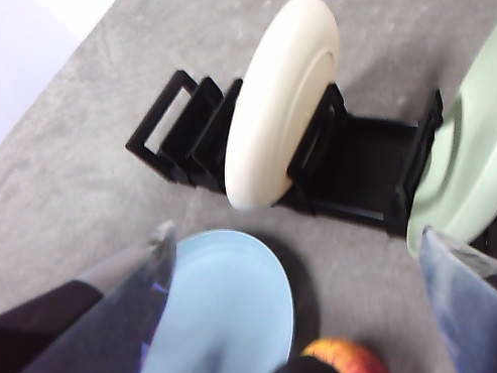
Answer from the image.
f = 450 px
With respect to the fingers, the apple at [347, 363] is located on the right.
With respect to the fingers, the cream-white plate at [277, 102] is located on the left.
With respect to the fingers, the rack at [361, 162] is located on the right.
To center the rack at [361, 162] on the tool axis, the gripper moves 6.3 cm right and 10.4 cm down.
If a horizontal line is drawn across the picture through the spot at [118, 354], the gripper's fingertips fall above it.
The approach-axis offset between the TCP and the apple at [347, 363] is 11.3 cm.
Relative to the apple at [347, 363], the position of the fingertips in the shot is higher.
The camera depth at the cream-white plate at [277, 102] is 32.0 cm.
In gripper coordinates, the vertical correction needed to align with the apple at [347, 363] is 16.6 cm down.
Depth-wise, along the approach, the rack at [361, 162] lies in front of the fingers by 30.6 cm.
